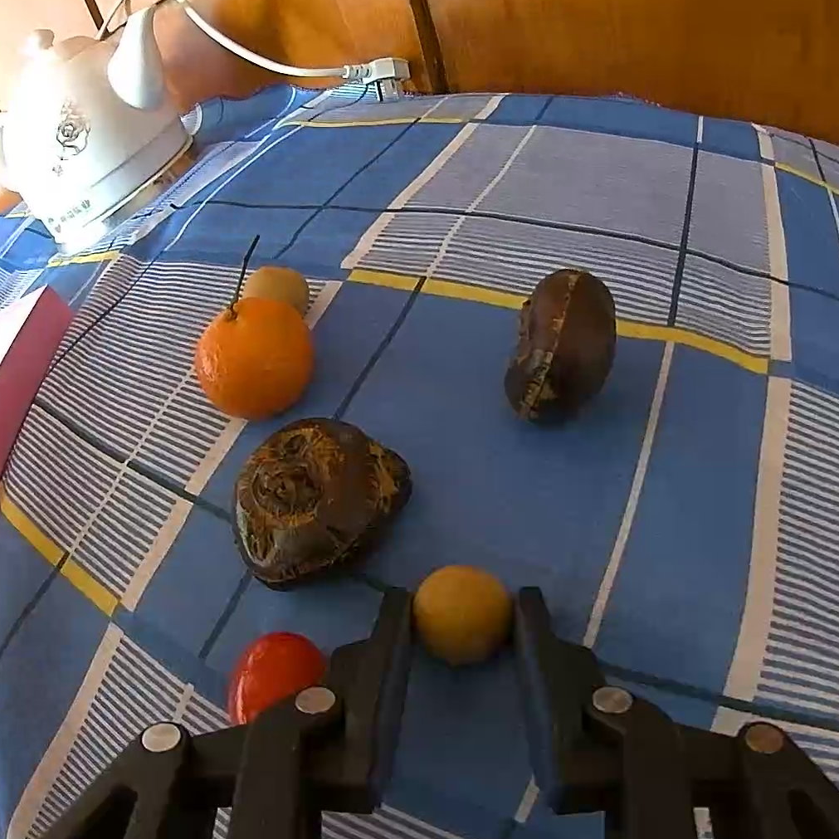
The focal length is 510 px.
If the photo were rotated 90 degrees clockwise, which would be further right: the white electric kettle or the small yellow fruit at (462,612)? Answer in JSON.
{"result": "the white electric kettle"}

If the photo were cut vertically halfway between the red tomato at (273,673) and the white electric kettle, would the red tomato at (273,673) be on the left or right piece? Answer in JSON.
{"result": "right"}

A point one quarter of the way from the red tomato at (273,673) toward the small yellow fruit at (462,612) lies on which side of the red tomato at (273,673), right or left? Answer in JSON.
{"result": "right"}

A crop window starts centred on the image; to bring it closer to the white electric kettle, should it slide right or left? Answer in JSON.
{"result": "left"}

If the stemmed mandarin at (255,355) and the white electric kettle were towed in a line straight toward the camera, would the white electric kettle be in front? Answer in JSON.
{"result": "no"}

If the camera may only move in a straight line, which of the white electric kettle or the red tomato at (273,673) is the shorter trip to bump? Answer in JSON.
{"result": "the red tomato"}

